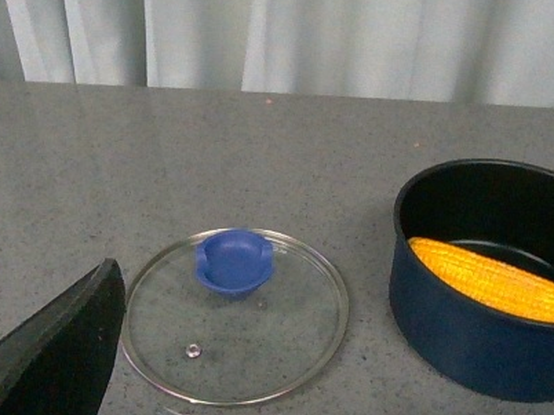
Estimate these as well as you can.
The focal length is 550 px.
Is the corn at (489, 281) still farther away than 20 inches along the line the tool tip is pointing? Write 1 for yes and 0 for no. 0
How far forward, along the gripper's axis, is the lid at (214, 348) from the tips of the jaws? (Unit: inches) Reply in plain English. 7.4 inches along the approach axis.
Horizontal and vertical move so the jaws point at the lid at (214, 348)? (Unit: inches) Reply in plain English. 2.3 inches to the left and 9.0 inches down in the gripper's frame.
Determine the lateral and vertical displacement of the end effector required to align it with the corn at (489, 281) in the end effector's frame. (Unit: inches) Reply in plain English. To line the gripper up with the corn at (489, 281) in its own frame, it should move 5.0 inches to the right and 7.2 inches down.
